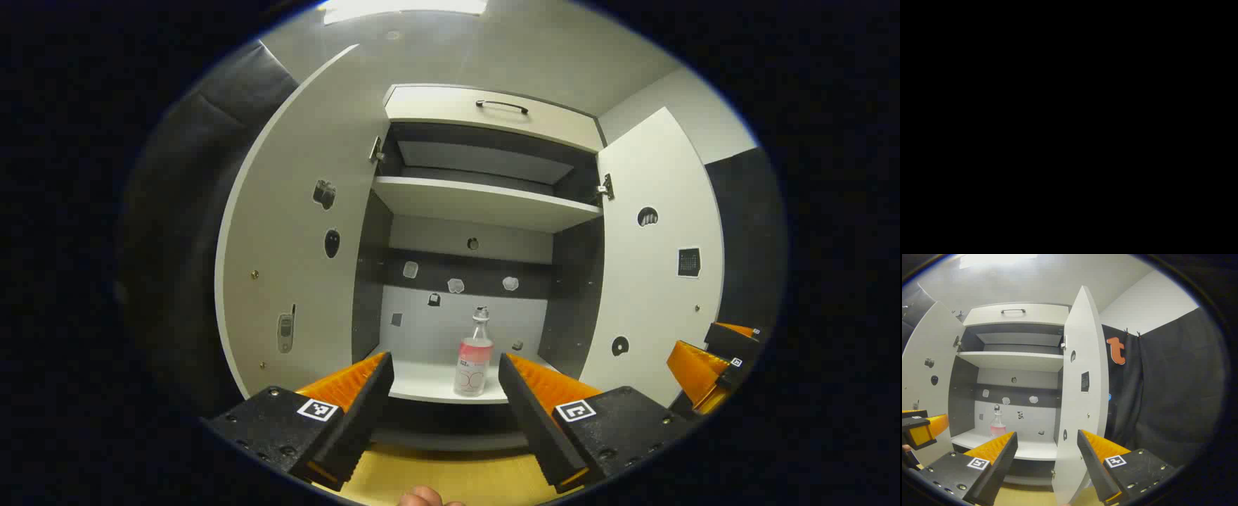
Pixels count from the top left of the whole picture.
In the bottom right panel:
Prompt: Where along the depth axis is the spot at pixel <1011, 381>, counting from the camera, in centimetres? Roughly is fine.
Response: I'd estimate 64 cm.

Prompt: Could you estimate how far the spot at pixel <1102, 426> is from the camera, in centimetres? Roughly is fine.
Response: Roughly 18 cm from the viewpoint.

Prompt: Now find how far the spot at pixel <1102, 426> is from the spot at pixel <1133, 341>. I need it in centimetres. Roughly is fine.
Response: They're about 105 cm apart.

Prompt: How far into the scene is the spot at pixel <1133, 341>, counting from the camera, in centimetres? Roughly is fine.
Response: The camera is 94 cm from the spot at pixel <1133, 341>.

